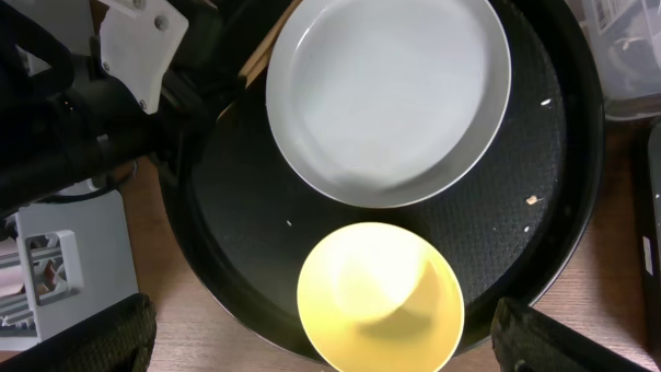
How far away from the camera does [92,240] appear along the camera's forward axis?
35.0 cm

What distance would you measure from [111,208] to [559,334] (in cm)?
41.2

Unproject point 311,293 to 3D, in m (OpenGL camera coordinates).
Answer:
(-0.015, -0.085, -0.281)

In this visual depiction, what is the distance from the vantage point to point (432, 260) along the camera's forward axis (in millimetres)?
269

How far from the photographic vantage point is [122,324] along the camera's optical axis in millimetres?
79

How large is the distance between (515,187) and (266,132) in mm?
212

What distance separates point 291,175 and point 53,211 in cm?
22.5

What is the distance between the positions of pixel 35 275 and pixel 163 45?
0.256m

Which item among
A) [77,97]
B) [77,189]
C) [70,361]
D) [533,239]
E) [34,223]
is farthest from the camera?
[77,189]

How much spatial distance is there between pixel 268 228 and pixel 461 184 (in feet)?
0.570

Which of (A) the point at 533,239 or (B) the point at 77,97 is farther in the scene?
(A) the point at 533,239

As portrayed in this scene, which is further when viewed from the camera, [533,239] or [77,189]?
[77,189]

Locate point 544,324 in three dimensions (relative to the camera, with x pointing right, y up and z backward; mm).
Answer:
(46, -30, -77)

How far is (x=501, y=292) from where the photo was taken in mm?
273

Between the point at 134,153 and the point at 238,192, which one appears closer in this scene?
the point at 134,153

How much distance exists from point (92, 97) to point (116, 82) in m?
0.019

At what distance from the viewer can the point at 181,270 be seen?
37.3 centimetres

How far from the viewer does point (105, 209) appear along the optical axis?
0.368 m

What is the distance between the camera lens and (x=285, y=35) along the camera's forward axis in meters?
0.297

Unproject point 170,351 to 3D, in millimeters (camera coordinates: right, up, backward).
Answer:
(-176, -182, -385)

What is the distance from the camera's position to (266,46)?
317 mm

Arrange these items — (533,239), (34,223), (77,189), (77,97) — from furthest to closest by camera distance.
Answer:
(77,189) → (34,223) → (533,239) → (77,97)

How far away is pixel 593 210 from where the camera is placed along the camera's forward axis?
9.95 inches
